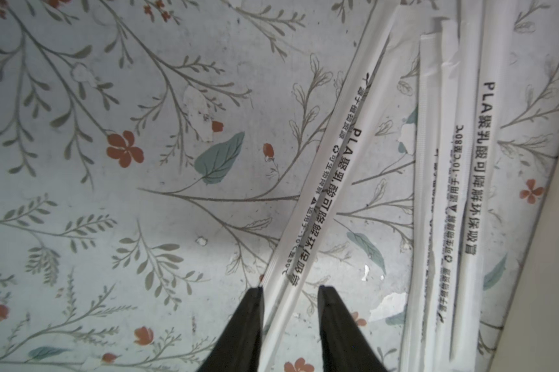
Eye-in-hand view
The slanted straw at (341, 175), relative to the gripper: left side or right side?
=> The answer is right.
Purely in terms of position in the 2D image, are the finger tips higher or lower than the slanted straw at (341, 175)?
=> In the 2D image, the finger tips appear lower than the slanted straw at (341, 175).
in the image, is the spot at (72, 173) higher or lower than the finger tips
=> The spot at (72, 173) is higher in the image.
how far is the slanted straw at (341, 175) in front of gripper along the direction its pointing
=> Approximately 44mm.
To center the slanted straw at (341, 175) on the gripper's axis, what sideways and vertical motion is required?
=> Move the gripper 25mm right and 34mm up.
